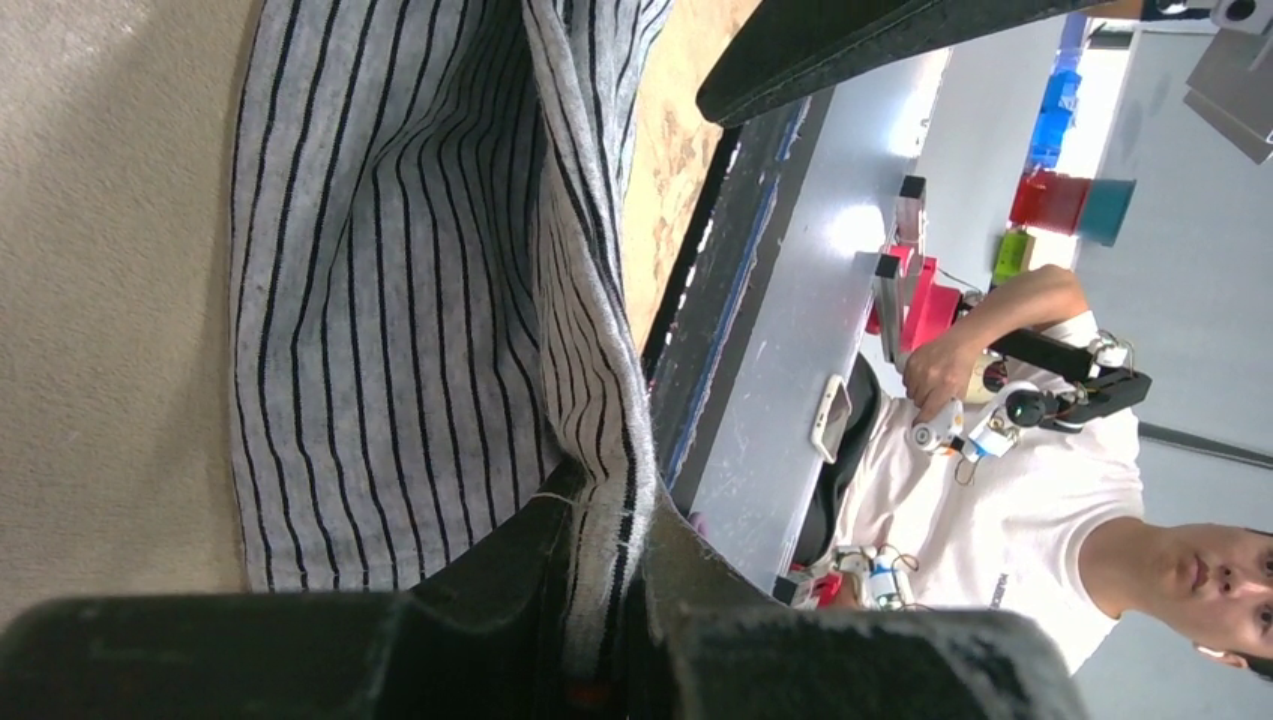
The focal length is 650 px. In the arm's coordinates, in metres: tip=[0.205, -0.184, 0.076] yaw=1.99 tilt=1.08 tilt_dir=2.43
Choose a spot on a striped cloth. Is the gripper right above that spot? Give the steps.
Striped cloth: pixel (439, 368)
Where the gripper would land: (550, 447)
Offset right in the picture ≈ -0.014 m
Offset up in the picture ≈ 0.023 m
Picture right, in the arm's axes = (cos(yaw), sin(yaw)) = (cos(1.99), sin(1.99)) = (-0.407, 0.913)
Picture up, in the arm's axes = (-sin(yaw), cos(yaw)) = (-0.913, -0.407)
Move = offset right × picture right + offset up × picture up = -0.014 × (-0.407, 0.913) + 0.023 × (-0.913, -0.407) = (-0.015, -0.022) m
Target = tip + move = (0.205, -0.184) + (-0.015, -0.022) = (0.190, -0.206) m
Length of the move = √((-0.015)² + (-0.022)²) = 0.027 m
Lined up (within 0.02 m)? 0.027 ≥ 0.02, so no
